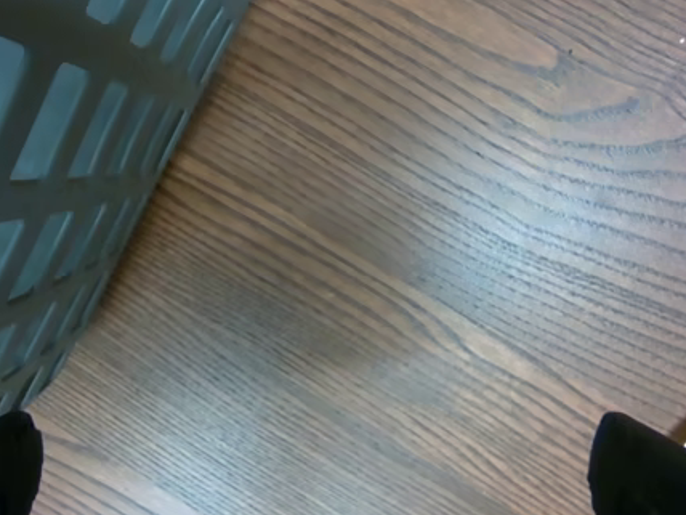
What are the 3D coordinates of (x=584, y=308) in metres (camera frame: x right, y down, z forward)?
(0.111, 0.024, 0.248)

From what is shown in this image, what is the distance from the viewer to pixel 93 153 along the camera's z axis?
0.14 m

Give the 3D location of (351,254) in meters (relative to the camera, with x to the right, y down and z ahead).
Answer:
(0.004, -0.002, 0.249)

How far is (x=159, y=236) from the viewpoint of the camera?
0.25m

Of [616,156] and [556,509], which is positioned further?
[556,509]

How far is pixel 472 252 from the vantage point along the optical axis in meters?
0.25

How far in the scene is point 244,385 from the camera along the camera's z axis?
0.26m

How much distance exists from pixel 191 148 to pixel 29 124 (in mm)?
148

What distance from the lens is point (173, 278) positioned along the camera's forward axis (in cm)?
25.3

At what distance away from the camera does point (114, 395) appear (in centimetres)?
26.3

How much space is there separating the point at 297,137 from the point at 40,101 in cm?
15.1

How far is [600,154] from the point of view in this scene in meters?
0.24

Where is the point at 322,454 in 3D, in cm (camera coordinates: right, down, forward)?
(-1.1, 10.0, 26.2)

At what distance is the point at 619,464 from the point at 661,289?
19.4 centimetres

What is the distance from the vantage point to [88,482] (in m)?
0.27

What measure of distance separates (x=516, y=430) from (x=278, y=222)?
15.3cm

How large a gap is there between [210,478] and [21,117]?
22.3cm

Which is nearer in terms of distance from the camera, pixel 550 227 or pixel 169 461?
pixel 550 227

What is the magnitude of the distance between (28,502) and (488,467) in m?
0.22

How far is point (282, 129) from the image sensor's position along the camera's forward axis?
0.24 metres
